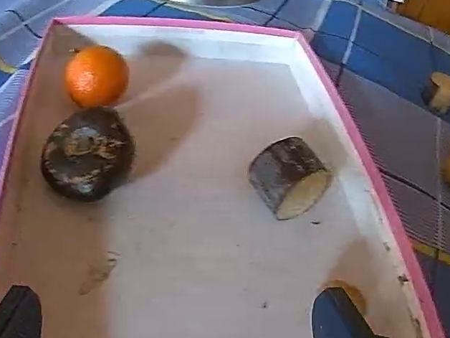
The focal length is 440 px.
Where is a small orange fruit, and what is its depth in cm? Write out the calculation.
Pixel: (97, 72)
Endpoints: (64, 76), (127, 76)
Apparent size = 127 - 64 = 63 px
Real size ≈ 3.7 cm
Distance = focal length × real size / apparent size = 440 × 3.7 / 63 = 25.8 cm
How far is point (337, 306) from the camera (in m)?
0.100
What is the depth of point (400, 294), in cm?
18.5
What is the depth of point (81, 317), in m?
0.178
